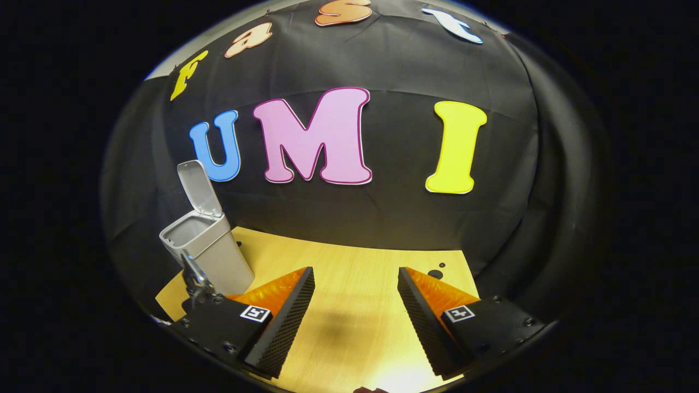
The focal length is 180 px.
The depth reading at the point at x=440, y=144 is 458 mm.
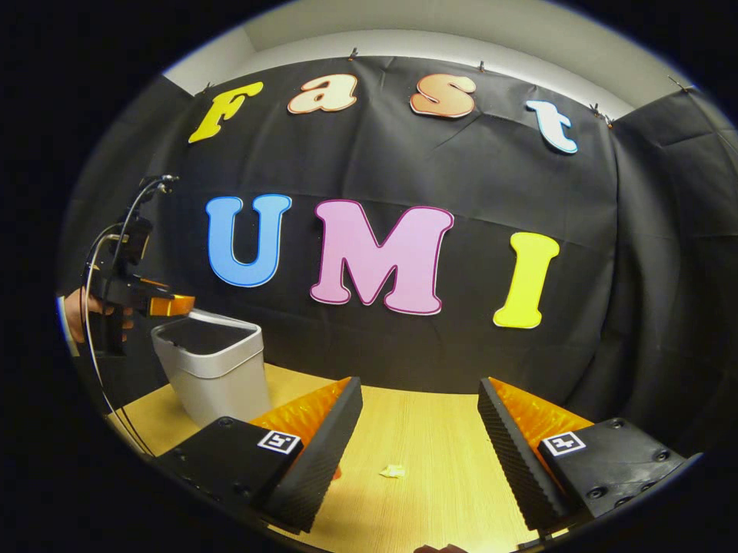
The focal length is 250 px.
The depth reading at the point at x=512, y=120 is 563 mm.
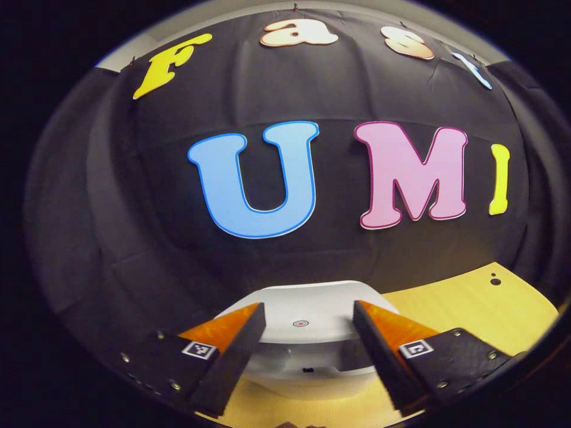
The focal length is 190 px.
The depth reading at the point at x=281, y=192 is 476 mm.
